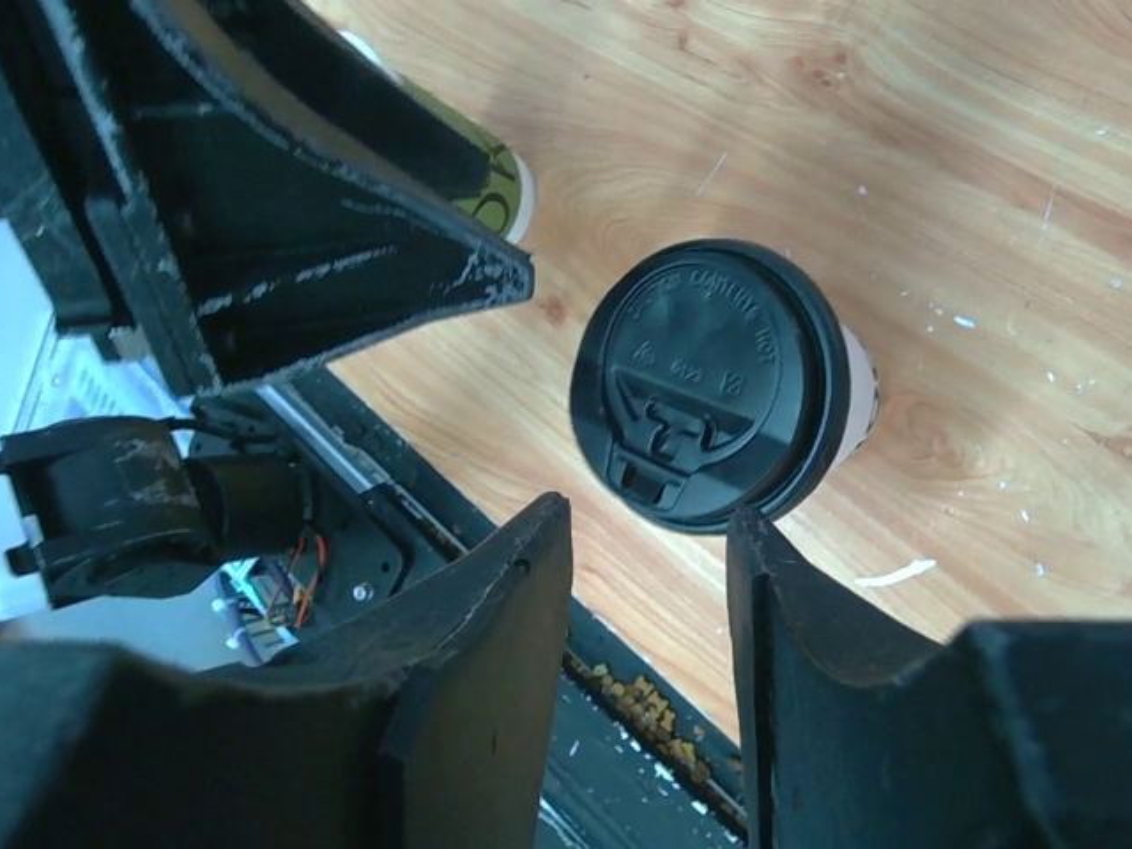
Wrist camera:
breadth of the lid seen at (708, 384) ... 8.5 cm.
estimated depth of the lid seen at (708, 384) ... 22.0 cm.
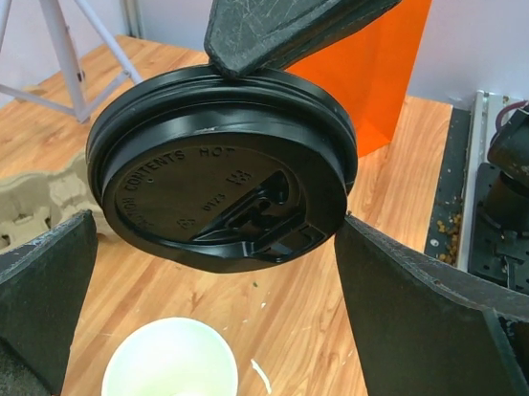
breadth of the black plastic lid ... 8.0 cm.
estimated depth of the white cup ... 32.2 cm.
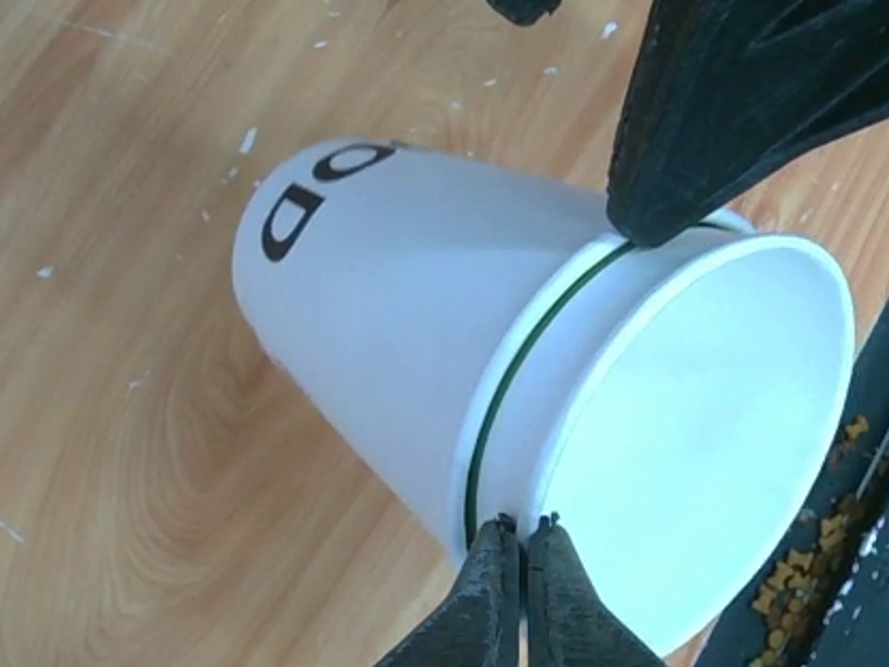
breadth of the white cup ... 6.5 cm.
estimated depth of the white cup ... 13.4 cm.
